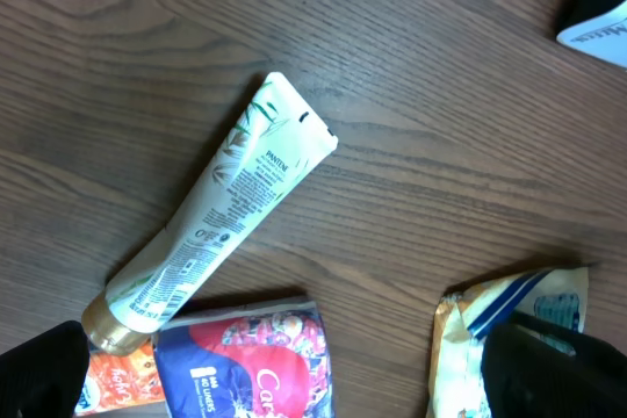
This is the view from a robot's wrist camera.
How far should I advance the hand so its fingertips are level with the white shampoo tube located at <280, 139>?
[A] 16cm
[B] 9cm
Answer: [A] 16cm
What is the forward (approach-axis) distance from the jaw tips to the small orange packet located at <122, 379>?
[A] 26cm
[B] 13cm
Answer: [B] 13cm
In the gripper's frame of reference, is the small orange packet located at <122, 379> up or down from the jaws' axis, and how much?
[A] 17cm down
[B] 17cm up
Answer: [A] 17cm down
